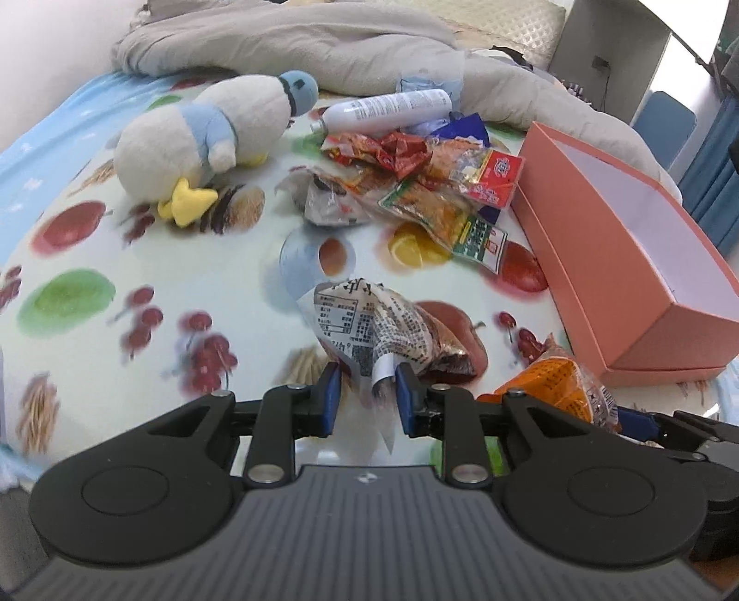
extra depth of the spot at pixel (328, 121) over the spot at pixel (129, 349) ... 9.4 inches
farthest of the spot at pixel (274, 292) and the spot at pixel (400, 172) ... the spot at pixel (400, 172)
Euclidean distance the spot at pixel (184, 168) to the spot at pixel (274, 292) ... 5.7 inches
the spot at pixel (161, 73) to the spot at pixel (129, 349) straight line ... 28.4 inches
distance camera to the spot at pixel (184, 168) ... 10.6 inches
